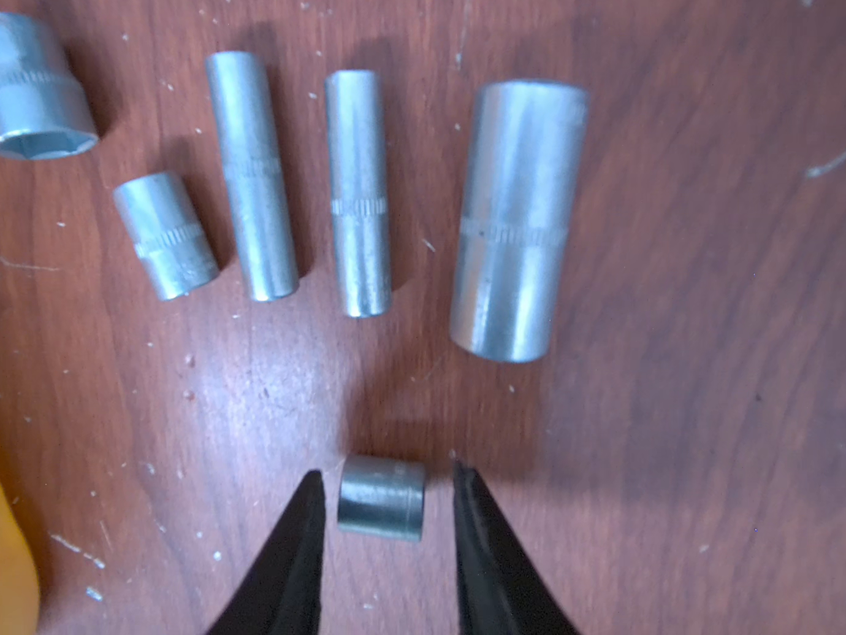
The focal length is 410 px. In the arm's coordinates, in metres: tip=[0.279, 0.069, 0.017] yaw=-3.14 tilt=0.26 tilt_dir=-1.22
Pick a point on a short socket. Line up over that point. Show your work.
Short socket: pixel (382, 499)
Going straight down, the gripper lands at: (400, 496)
Error right in the picture ≈ -0.005 m
Error up in the picture ≈ 0.000 m
Picture right, in the arm's axes = (cos(yaw), sin(yaw)) = (cos(-3.14), sin(-3.14)) = (-1.000, -0.002)
Picture up, in the arm's axes = (-sin(yaw), cos(yaw)) = (0.002, -1.000)
Move = error right * picture right + error up * picture up = -0.005 * (-1.000, -0.002) + 0.000 * (0.002, -1.000) = (0.005, 0.000) m
Goal = tip + move = (0.279, 0.069) + (0.005, 0.000) = (0.284, 0.069) m
Distance to move = sqrt(0.005^2 + 0.000^2) = 0.005 m
Lined up to begin with (within 0.02 m)? 0.005 < 0.02, so yes
